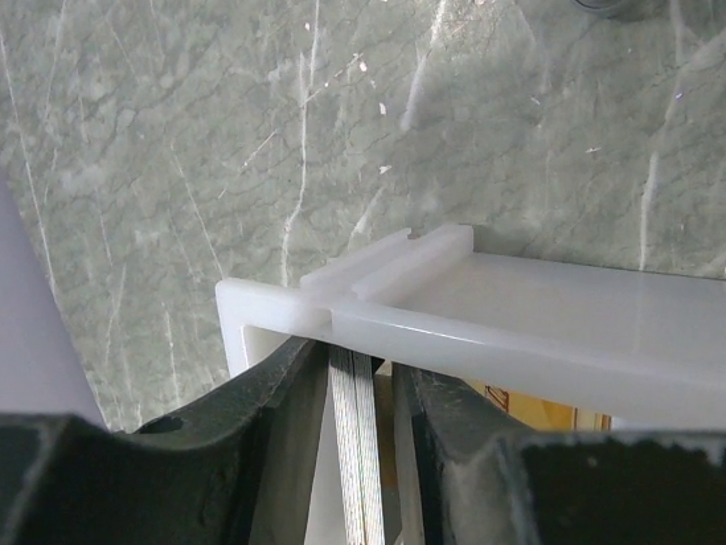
Prompt: In terms of distance to the camera, which is greater: the credit cards at (356, 450) or the white tray at (552, 324)?
Response: The credit cards is further away.

Prompt: What's the distance from my viewpoint to the spot at (347, 46), in cm? No need to be exact.
Response: The spot at (347, 46) sits about 18 centimeters away.

Prompt: Which one's further back, the spot at (648, 222) or the spot at (13, 347)?
Response: That's the spot at (13, 347).

Prompt: Which object, the spot at (598, 232) or the spot at (360, 205), has more distance to the camera?
Response: The spot at (360, 205) lies farther out.

Prompt: Tell me the distance from the viewpoint to the spot at (322, 355). In cm, please. No need to be exact.
Response: About 13 centimeters from the camera.

Prompt: How far away from the viewer does the spot at (452, 413) sit, in cm? No need to be exact.
Response: That's 8 centimeters.

